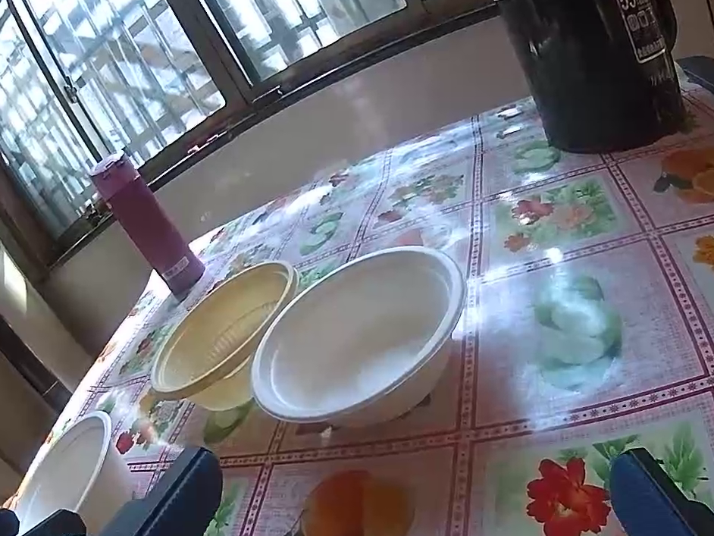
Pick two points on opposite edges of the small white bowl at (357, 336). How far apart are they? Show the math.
True span ≈ 12.6 cm
Edges: (256, 403), (467, 288)
Span in pixels = √((467 − 256)² + (403 − 288)²) = 240 px
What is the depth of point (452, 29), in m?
1.04
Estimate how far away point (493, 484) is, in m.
0.20
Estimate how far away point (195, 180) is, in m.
1.39
